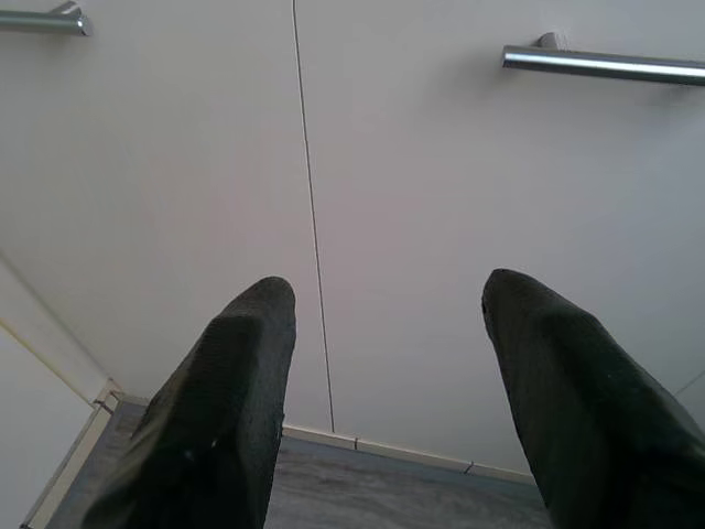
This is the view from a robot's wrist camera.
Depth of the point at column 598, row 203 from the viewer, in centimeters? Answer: The camera sees the point at column 598, row 203 at a depth of 31.2 centimeters.
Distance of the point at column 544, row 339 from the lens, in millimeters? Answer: The estimated depth of the point at column 544, row 339 from the camera is 72 millimeters.
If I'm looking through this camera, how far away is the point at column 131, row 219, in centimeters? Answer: The point at column 131, row 219 lies at roughly 44.4 centimeters from the camera.
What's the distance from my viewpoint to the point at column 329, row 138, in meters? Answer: The depth of the point at column 329, row 138 is 0.327 meters.
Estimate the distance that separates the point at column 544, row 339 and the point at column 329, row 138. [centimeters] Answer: Taking depth into account, the point at column 544, row 339 and the point at column 329, row 138 are 27.9 centimeters apart.
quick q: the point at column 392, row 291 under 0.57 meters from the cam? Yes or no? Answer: yes
